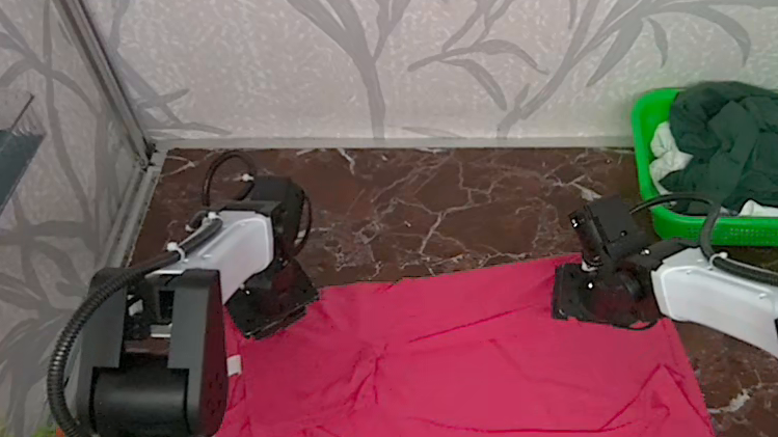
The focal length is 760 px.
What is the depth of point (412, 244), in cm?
112.3
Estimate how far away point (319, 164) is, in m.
1.230
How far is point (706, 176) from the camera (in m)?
1.095
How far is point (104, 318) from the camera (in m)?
0.566
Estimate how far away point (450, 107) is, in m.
1.232
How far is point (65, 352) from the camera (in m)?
0.511
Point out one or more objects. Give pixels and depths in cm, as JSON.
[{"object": "dark green t-shirt", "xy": [746, 142], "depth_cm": 106.5}]
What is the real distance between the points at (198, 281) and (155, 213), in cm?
64.8
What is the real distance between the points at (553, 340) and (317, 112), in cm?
54.0
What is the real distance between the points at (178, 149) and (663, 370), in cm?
83.8
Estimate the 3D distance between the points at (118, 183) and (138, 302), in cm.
71.4
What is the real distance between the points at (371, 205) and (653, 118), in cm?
45.7
